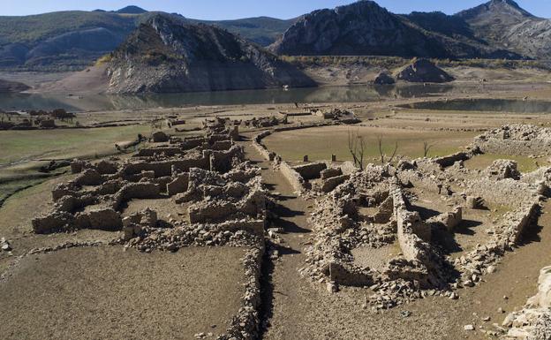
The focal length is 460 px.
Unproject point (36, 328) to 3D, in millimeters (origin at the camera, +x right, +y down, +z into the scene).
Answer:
(-9191, 6116, 17844)

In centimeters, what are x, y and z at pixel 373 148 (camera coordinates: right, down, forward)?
(1195, -259, 5678)

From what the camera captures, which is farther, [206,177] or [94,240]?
[206,177]

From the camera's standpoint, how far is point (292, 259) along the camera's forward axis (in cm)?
2327

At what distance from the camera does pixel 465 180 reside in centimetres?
3478

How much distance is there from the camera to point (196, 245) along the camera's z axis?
958 inches

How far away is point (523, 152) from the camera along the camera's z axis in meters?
44.8

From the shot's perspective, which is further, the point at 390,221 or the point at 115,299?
the point at 390,221

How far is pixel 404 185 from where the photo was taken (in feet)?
115

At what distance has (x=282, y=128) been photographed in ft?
251

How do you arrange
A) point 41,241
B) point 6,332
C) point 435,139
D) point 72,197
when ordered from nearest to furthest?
point 6,332, point 41,241, point 72,197, point 435,139

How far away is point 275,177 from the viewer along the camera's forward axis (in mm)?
40906

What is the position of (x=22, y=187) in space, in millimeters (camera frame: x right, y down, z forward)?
(-22265, 1554, 40812)

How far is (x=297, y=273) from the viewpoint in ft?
71.4

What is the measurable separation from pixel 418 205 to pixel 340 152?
81.4ft

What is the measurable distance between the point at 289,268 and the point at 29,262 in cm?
1319

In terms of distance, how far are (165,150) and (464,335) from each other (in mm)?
40576

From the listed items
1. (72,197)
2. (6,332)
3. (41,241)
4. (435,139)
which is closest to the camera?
(6,332)

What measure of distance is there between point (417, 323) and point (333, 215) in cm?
1043

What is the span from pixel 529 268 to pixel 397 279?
6.17 meters

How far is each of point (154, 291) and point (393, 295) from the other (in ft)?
33.4

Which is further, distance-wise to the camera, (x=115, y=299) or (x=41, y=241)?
(x=41, y=241)

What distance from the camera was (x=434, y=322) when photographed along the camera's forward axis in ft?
57.3
